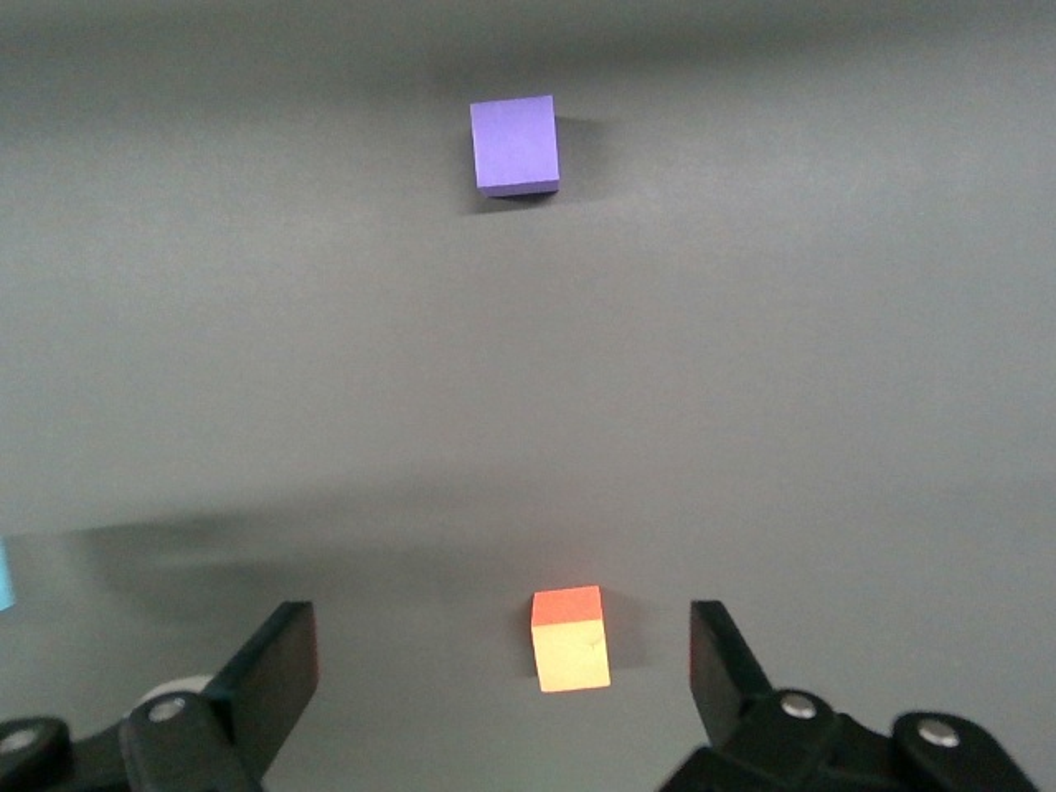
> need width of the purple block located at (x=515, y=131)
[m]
0.06
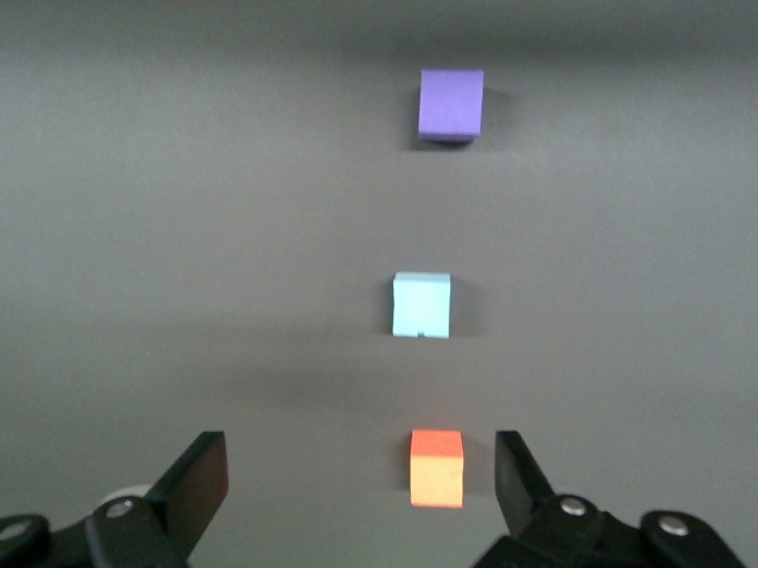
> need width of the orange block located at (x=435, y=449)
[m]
0.06
